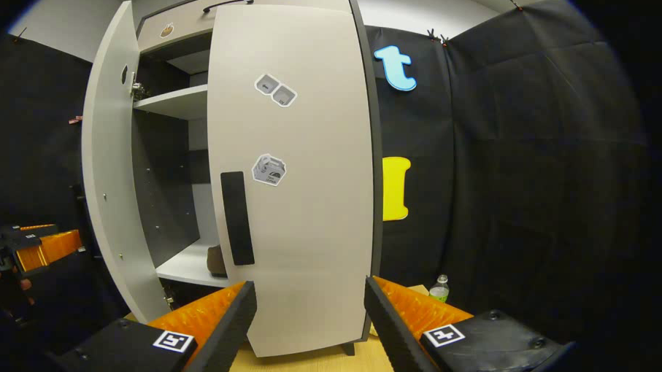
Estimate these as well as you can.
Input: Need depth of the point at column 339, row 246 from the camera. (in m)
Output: I'd estimate 0.382 meters.
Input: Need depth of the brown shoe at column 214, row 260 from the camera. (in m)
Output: I'd estimate 0.437 meters.
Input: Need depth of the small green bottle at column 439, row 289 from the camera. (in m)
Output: I'd estimate 0.622 meters.
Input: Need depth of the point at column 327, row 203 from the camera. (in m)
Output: I'd estimate 0.366 meters.
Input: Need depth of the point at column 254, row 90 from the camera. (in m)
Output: I'd estimate 0.305 meters.
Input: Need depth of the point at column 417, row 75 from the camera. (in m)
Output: I'd estimate 1.050 meters.
